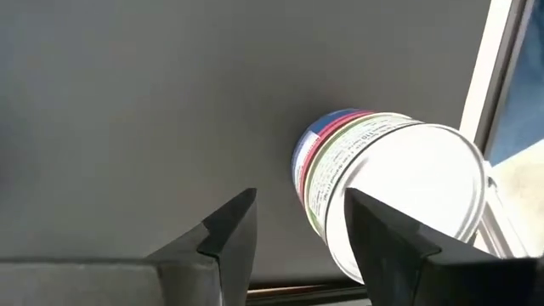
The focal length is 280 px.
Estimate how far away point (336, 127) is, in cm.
15.0
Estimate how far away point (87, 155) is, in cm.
16.1
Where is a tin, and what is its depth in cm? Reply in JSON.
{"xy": [382, 153], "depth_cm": 12.2}
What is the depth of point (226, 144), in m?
0.18
